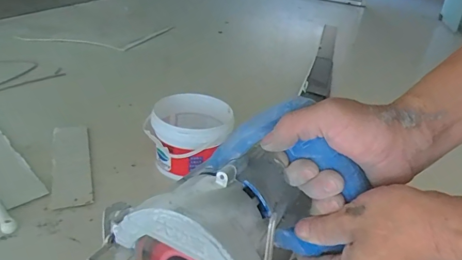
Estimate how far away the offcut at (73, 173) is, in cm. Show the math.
Edges: (71, 126), (70, 207)
Real span ≈ 22.6 cm
Span in the image = √((71 − 70)² + (207 − 126)²) = 81 px
Focal length ≈ 380 px
Depth = focal length × real span / span in the image = 380 × 22.6 / 81 = 106.0 cm
